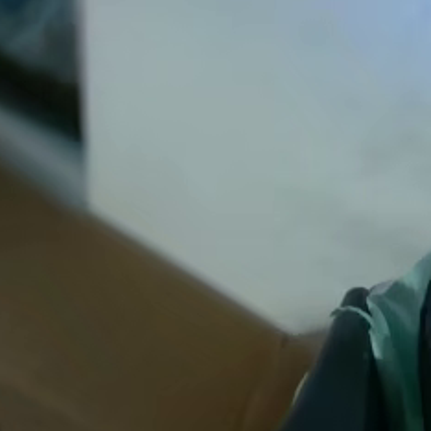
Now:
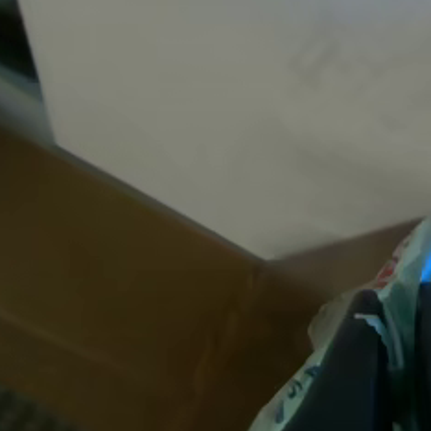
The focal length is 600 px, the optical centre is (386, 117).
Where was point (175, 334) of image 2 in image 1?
[197, 409]
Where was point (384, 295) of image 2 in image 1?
on the gripper
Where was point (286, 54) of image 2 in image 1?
[365, 138]
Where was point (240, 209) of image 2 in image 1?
[277, 281]
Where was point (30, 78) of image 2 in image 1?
[72, 137]
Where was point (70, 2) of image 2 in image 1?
[140, 77]
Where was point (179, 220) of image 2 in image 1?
[206, 288]
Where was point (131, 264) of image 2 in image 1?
[156, 333]
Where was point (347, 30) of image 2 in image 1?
out of view
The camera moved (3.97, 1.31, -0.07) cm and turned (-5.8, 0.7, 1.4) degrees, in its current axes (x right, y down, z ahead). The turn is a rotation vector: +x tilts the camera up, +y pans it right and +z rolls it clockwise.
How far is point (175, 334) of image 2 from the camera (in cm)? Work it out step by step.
Match in image 1: (197, 409)
Lens distortion: small
Without the rotation = (197, 409) rotated by (5.8, -0.7, -1.4) degrees = (203, 342)
Shift in x = 203 - 175 = 28 px
Pixels from centre = 203 - 386 = -183 px
Depth = (focal length * move right - pixels from centre * move ahead) / shift = (600 * 3.97 - (-183) * (-0.07)) / 28 = (2382 - 12.81) / 28 = 2369.19 / 28 = 84.6 cm
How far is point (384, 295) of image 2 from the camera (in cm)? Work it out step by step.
Match in image 1: it moves with the camera, so can't triangulate
Estimated depth: about 8.9 cm
